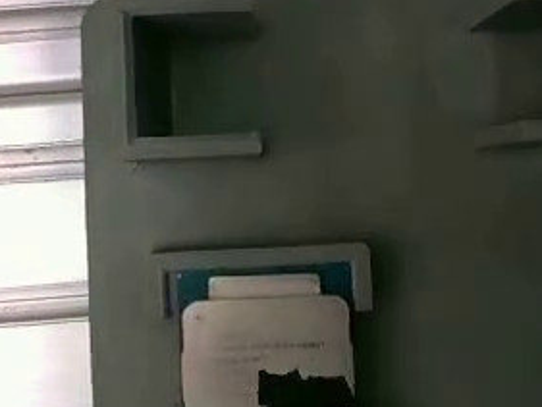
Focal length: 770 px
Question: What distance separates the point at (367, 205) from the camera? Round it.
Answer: 21cm

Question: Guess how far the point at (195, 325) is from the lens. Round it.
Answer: 20cm

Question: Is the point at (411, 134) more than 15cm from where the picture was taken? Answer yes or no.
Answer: yes

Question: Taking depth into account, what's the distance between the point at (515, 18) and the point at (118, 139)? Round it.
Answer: 11cm

